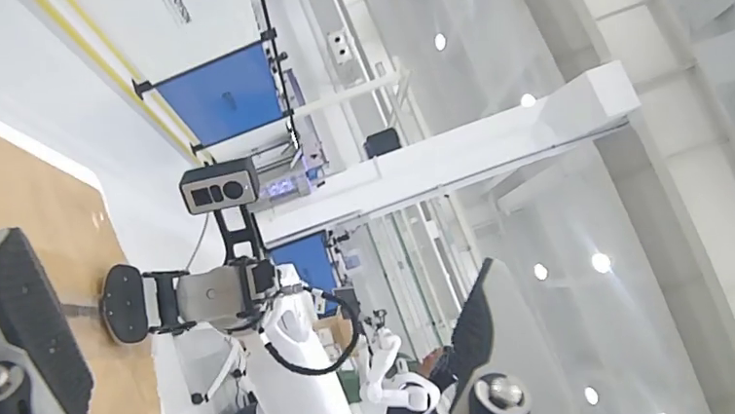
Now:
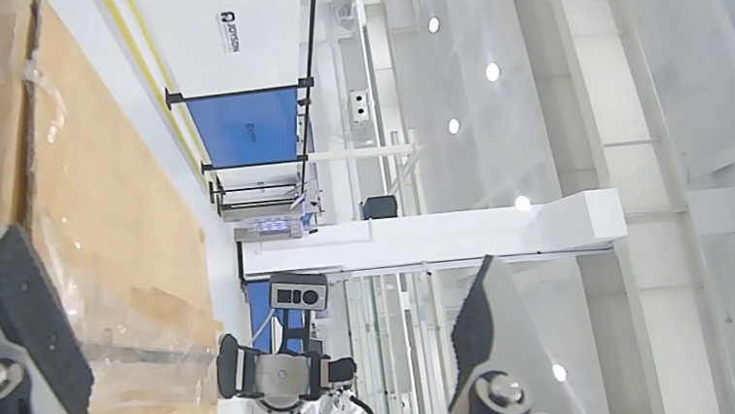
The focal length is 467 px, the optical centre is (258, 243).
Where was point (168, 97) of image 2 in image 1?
[137, 88]
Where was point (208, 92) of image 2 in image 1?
[175, 71]
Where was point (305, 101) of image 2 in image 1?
[275, 55]
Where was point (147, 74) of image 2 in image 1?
[108, 70]
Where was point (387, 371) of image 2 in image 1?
[430, 302]
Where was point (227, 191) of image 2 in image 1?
hidden
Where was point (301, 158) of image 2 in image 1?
[287, 113]
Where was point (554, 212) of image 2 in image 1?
[560, 102]
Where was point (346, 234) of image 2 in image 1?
[354, 178]
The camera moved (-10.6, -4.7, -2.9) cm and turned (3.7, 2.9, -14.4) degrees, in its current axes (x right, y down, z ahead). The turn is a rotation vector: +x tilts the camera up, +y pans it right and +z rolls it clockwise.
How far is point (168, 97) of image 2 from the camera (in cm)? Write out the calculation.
Match in image 1: (137, 88)
Lens distortion: small
Without the rotation = (137, 88) rotated by (-3.7, -2.9, 14.4) degrees = (153, 91)
Shift in x = 153 - 168 = -15 px
Pixels from centre = 153 - 258 = -105 px
Depth = (focal length · move right - pixels from centre · move ahead) / shift = (467 · (-10.6) - (-105) · (-2.9)) / (-15) = (-4950.2 - 304.5) / (-15) = -5254.7 / (-15) = 350.3 cm
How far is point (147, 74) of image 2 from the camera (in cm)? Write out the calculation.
Match in image 1: (108, 70)
Lens distortion: small
Without the rotation = (108, 70) rotated by (-3.7, -2.9, 14.4) degrees = (130, 67)
Shift in x = 130 - 147 = -17 px
Pixels from centre = 130 - 258 = -128 px
Depth = (focal length · move right - pixels from centre · move ahead) / shift = (467 · (-10.6) - (-128) · (-2.9)) / (-17) = (-4950.2 - 371.2) / (-17) = -5321.4 / (-17) = 313.0 cm
